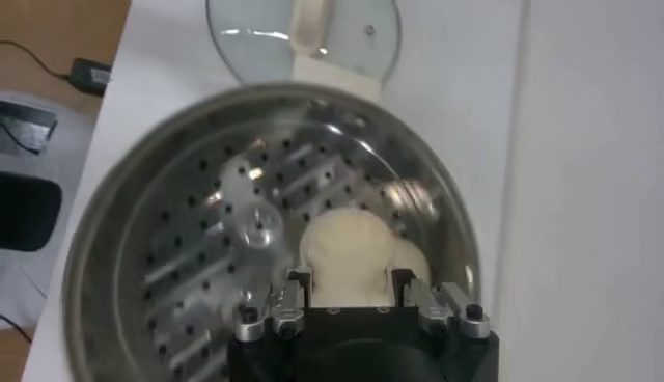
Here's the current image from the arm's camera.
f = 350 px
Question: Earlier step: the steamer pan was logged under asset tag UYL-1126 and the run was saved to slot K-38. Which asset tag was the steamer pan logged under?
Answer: Asset tag UYL-1126

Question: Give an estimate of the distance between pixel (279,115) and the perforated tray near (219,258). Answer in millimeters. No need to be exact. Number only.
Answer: 135

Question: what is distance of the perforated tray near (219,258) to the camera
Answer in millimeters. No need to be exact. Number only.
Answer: 295

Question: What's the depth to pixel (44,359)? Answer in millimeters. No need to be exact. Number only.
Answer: 379

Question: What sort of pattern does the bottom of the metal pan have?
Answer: It is dotted with small dark holes, with slanted bars or slots among them.

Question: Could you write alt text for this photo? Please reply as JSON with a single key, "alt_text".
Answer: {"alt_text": "A robot gripper holding a pale, rounded bun-like item over a metal steamer pan on a white table, with a glass lid nearby"}

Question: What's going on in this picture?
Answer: A black gripper with metal fittings is reaching over a round metal pan with a perforated base, with pale bun-like items at its jaws and a glass lid on the white table behind.

